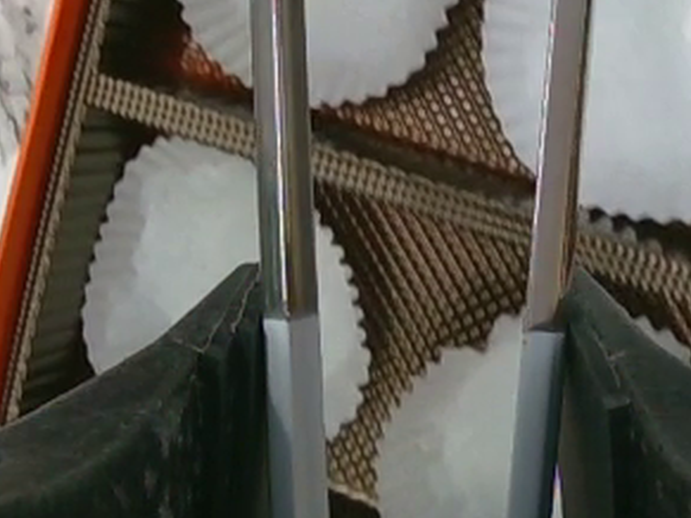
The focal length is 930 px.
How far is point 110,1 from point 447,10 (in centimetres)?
8.6

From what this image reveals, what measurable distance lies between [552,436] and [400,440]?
0.125 metres

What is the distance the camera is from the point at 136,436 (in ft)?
0.285

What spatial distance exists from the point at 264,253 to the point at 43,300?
0.498 ft

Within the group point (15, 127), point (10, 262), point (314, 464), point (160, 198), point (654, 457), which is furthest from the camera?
point (15, 127)

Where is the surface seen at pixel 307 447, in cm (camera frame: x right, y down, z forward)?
(-0.4, 2.3, 12.1)

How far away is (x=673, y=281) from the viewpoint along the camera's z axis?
20.0cm

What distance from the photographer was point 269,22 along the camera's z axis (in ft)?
0.397

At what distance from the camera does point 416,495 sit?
25.2cm

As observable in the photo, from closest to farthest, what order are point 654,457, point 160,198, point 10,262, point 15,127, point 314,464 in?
point 654,457 < point 314,464 < point 10,262 < point 160,198 < point 15,127

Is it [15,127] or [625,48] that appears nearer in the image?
[625,48]

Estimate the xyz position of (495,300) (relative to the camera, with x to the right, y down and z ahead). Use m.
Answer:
(0.041, 0.011, 0.252)

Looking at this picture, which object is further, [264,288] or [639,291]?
[639,291]

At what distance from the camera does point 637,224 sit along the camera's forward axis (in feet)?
0.743

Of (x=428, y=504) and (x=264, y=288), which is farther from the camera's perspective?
(x=428, y=504)

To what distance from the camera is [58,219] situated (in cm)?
25.0

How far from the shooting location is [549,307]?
0.122 metres

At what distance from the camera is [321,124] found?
0.260m

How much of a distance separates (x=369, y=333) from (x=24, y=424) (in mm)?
177

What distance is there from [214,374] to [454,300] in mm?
157

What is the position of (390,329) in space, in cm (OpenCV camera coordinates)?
(1.3, 1.9, 26.3)

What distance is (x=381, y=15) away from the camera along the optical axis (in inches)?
9.95

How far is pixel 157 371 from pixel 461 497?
6.36 inches
